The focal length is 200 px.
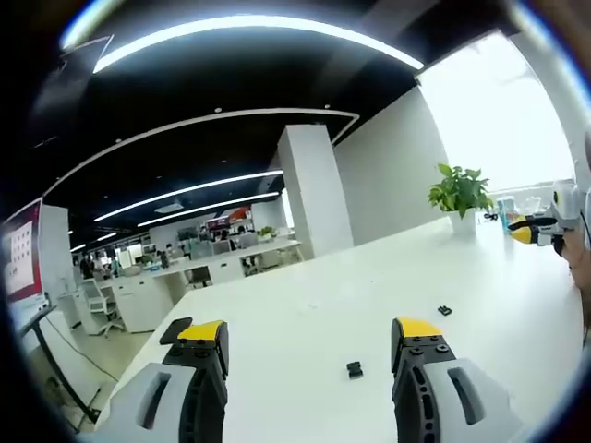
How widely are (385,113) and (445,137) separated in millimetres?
1222

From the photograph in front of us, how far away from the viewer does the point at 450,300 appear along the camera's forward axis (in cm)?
30.4

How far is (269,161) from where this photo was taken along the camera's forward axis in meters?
4.54

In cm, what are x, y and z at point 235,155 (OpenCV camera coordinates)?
(-150.6, -164.3, 384.3)

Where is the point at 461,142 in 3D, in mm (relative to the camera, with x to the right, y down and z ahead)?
(1977, -1116, 1676)

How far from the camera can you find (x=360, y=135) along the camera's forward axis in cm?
337.1

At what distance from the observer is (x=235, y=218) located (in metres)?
4.69

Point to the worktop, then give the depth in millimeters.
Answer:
(369, 286), 523 millimeters

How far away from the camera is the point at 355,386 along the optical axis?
0.613 feet

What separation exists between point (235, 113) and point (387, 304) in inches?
125.86

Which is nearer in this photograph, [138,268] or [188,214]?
[138,268]

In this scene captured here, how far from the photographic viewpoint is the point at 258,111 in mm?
2626

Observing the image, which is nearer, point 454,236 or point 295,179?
point 454,236

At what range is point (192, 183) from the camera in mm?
4244

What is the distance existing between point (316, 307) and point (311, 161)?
3004 mm

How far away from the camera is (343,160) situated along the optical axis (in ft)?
13.11

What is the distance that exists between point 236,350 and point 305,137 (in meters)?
3.40

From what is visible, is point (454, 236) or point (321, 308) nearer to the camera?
point (321, 308)
